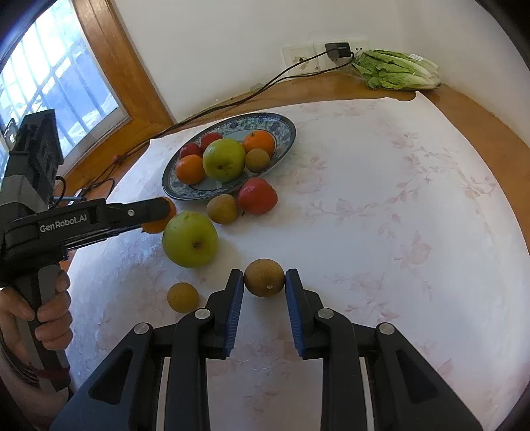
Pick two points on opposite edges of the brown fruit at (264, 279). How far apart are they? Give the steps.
True span ≈ 2.4 cm
Edges: (264, 258), (264, 297)
Span in pixels = 297 − 258 = 39 px
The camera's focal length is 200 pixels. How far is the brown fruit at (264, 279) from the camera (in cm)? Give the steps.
Depth = focal length × true span ÷ span in pixels = 200 × 2.4 ÷ 39 = 12.3 cm
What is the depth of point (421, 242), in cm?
11.6
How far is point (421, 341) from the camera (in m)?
0.08
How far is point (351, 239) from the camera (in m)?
0.14
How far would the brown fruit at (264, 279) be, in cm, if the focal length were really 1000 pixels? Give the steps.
Depth = focal length × true span ÷ span in pixels = 1000 × 2.4 ÷ 39 = 61.5 cm
